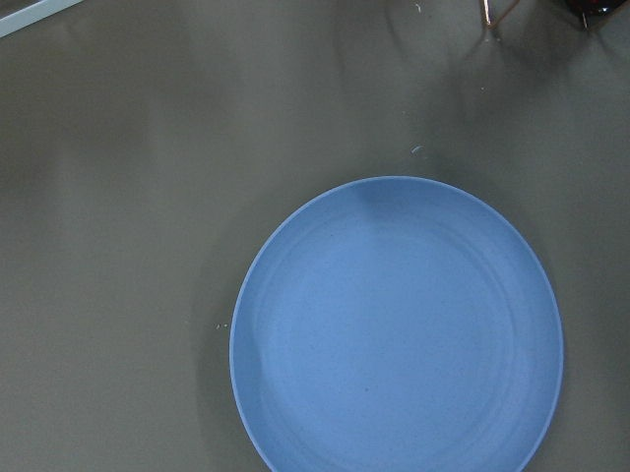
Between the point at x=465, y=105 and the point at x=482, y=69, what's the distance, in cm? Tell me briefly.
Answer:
The distance is about 3.5 centimeters.
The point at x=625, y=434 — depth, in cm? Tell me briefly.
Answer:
Estimated at 34.7 centimeters.
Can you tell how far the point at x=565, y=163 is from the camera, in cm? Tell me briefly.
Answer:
36.5 centimeters, roughly.
